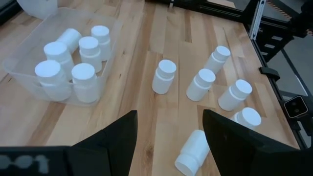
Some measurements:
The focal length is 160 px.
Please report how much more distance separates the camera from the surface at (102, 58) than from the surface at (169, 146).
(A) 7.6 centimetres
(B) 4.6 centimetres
A

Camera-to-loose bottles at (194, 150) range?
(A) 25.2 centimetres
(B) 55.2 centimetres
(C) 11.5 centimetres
A

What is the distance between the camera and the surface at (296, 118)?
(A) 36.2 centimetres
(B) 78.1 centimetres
A

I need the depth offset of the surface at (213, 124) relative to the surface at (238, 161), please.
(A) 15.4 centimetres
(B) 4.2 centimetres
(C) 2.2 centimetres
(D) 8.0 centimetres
C

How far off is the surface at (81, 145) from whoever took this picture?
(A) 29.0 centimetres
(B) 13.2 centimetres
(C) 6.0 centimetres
C

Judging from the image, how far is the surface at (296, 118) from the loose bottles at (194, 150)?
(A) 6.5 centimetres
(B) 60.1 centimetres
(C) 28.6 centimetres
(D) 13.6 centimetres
C

